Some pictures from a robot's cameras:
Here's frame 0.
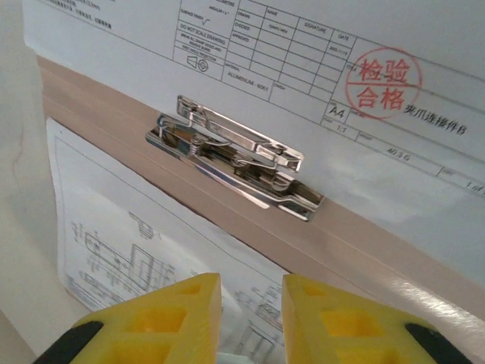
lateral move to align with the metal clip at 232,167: Left: 0.9 centimeters.
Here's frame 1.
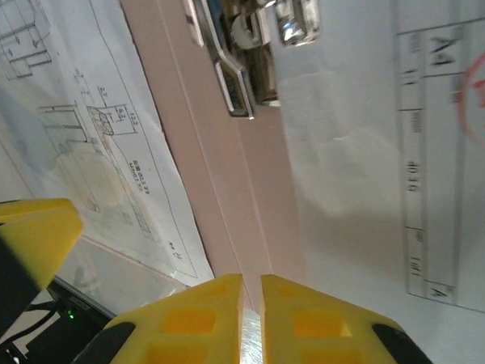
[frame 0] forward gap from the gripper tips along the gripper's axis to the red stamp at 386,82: 4.8 centimeters.
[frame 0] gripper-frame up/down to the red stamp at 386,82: Up: 5.1 centimeters.
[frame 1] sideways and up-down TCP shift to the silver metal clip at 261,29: Right: 0.2 centimeters, then up: 6.9 centimeters.
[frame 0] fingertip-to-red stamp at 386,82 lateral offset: Right: 4.8 centimeters.
